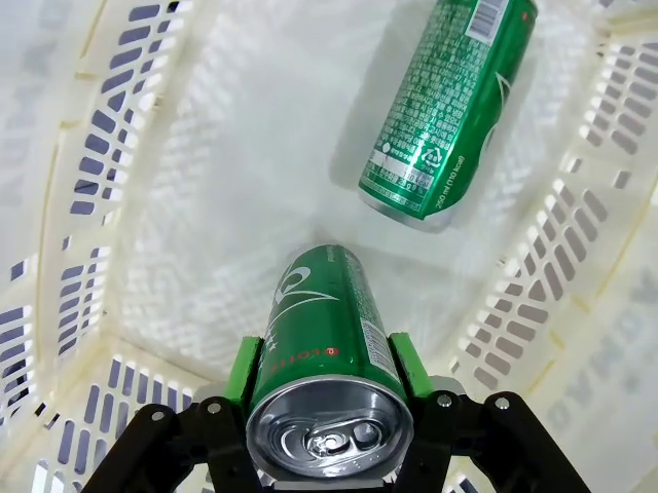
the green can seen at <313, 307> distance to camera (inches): 5.4
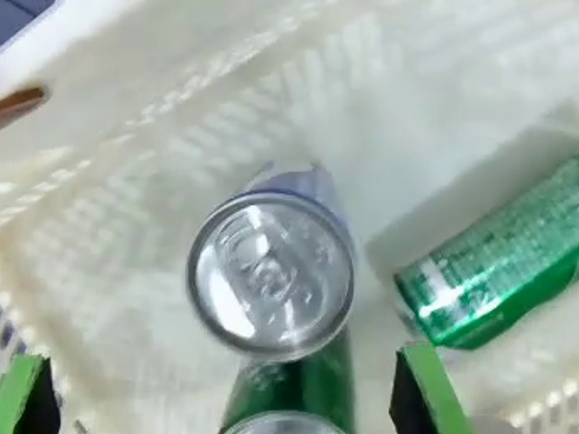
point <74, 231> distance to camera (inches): 12.3
